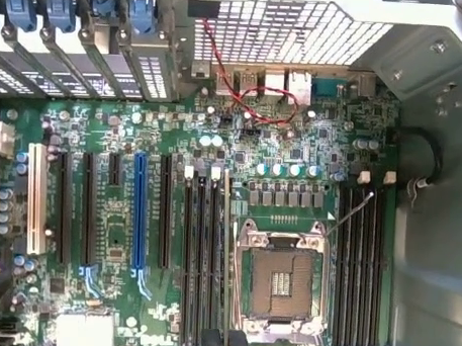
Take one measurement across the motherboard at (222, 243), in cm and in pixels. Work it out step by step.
Actual size ≈ 30.9 cm
Opposite edges: (10, 257), (392, 232)
Size in the image = sqrt((392 - 10)^2 + (257 - 232)^2) = 383 px
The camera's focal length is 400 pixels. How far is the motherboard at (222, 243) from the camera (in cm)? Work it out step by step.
Depth = focal length * actual size / size in the image = 400 * 30.9 / 383 = 32.3 cm
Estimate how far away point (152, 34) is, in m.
0.206
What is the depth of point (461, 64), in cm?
20.2
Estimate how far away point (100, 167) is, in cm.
31.6
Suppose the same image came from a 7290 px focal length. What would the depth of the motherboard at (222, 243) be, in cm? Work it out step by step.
Depth = focal length * actual size / size in the image = 7290 * 30.9 / 383 = 588.1 cm
